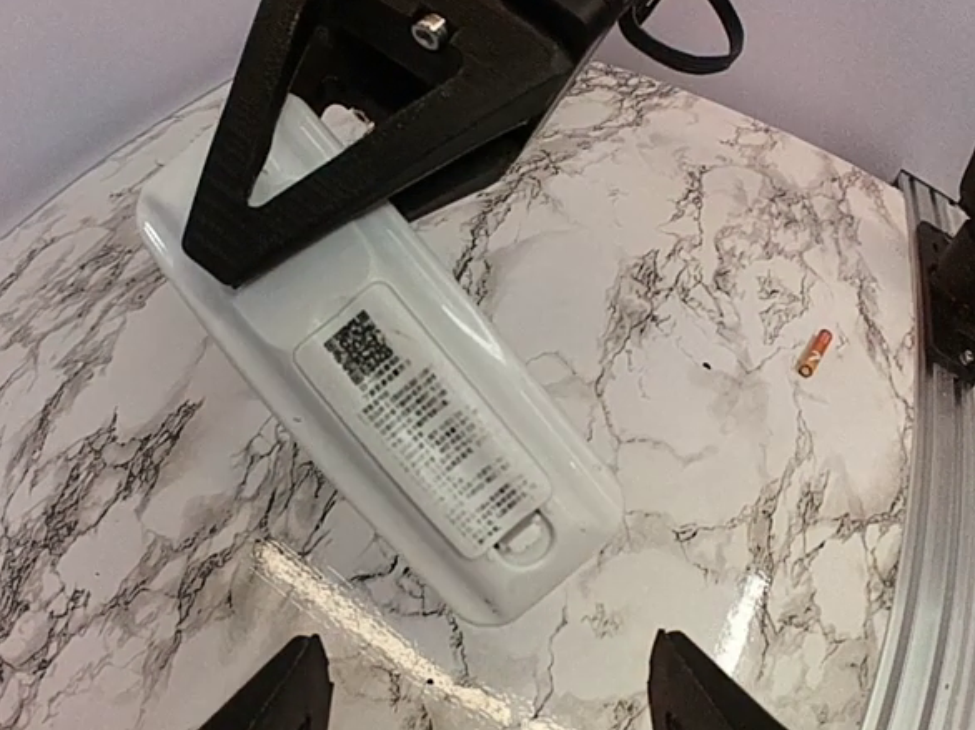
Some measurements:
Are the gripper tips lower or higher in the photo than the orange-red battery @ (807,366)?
lower

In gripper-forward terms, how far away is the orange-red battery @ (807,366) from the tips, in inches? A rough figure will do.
9

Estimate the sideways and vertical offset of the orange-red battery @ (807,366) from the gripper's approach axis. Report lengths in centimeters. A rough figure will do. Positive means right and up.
[20, -4]

